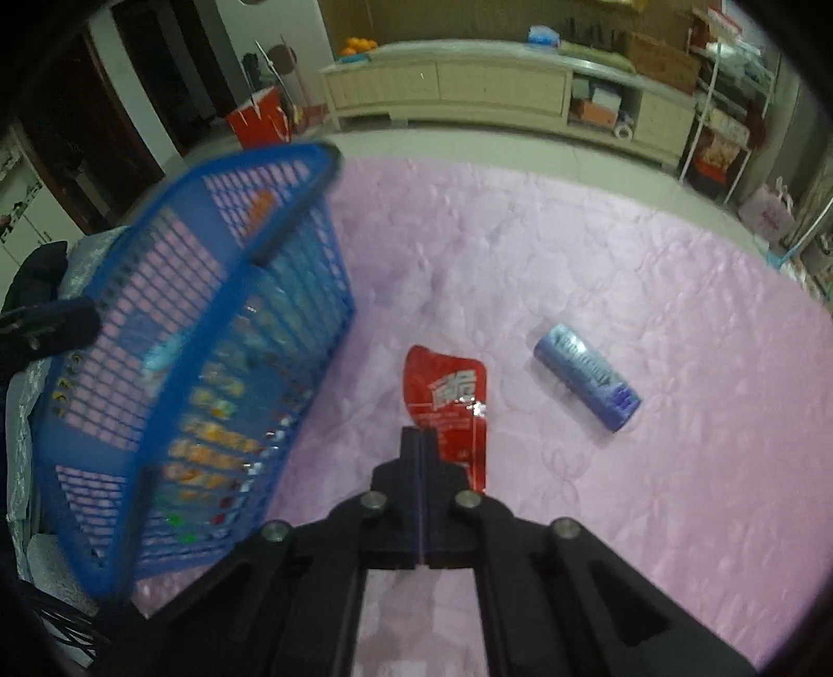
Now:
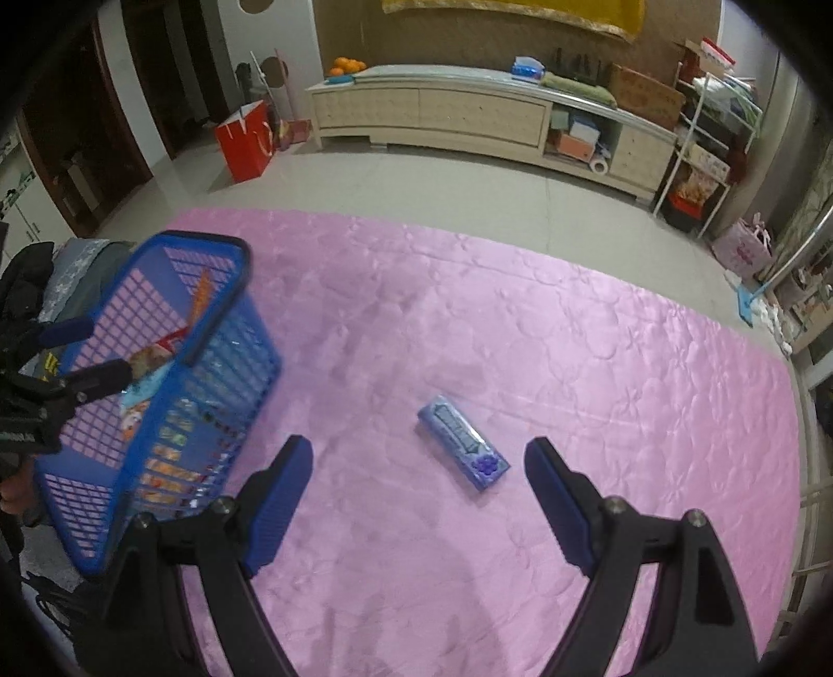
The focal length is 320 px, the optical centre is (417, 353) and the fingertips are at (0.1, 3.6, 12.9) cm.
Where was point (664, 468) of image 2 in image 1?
[760, 402]
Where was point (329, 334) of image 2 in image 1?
[409, 269]
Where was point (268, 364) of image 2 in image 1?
[341, 302]
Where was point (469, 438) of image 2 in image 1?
[598, 369]
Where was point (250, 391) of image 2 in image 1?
[323, 333]
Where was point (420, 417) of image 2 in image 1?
[538, 350]
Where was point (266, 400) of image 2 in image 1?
[339, 347]
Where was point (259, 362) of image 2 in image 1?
[333, 295]
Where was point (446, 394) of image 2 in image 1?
[563, 324]
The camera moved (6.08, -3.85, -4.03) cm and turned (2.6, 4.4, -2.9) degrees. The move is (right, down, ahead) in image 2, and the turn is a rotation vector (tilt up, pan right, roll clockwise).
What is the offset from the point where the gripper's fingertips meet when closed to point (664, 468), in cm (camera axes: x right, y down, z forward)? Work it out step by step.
In image 1: (760, 402)
Lens distortion: too large to triangulate
Estimated depth ≈ 21.2 cm
Right of the camera ≈ 22.5 cm
Down from the camera ≈ 10.5 cm
Offset = (right, down, depth) − fingertips = (22.5, 10.5, 21.2) − (0.1, 3.6, 12.9) = (22.4, 6.9, 8.3) cm
Between the fingers? no
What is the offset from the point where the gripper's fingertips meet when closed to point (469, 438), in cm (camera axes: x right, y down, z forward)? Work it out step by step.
In image 1: (598, 369)
Lens distortion: too large to triangulate
Estimated depth ≈ 22.3 cm
Right of the camera ≈ 3.7 cm
Down from the camera ≈ 6.1 cm
Offset = (right, down, depth) − fingertips = (3.7, 6.1, 22.3) − (0.1, 3.6, 12.9) = (3.6, 2.5, 9.4) cm
Between the fingers? no
